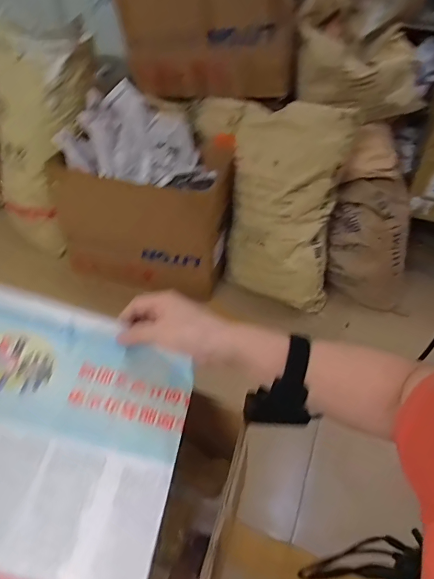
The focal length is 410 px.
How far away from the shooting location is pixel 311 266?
5.043 ft

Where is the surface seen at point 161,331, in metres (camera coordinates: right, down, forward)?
(-0.058, 0.044, 0.423)

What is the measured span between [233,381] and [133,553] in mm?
198

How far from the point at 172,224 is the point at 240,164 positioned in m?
0.352

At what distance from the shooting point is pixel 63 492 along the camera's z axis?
1.182 ft

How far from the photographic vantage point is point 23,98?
149.7 cm

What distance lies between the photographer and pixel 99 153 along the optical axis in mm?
1570

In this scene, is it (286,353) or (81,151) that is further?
(81,151)

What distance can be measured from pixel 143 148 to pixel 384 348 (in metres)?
1.326

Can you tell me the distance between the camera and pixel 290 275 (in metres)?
1.436

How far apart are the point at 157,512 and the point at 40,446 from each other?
12.5cm

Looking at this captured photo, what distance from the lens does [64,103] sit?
151.6 cm

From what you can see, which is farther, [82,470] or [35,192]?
[35,192]

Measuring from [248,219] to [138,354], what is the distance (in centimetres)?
116.7

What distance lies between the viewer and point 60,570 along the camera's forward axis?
326 mm

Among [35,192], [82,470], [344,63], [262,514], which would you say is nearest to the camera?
[82,470]

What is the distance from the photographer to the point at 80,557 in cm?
33.4

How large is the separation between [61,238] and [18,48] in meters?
0.765

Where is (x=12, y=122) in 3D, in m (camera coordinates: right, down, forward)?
(-0.796, -0.647, 1.575)

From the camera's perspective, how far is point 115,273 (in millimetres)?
1720

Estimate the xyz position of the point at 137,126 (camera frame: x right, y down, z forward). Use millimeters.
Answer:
(-318, -652, 1628)

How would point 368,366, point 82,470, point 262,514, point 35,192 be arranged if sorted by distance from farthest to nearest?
point 35,192
point 262,514
point 368,366
point 82,470

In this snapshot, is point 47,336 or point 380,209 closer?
point 47,336
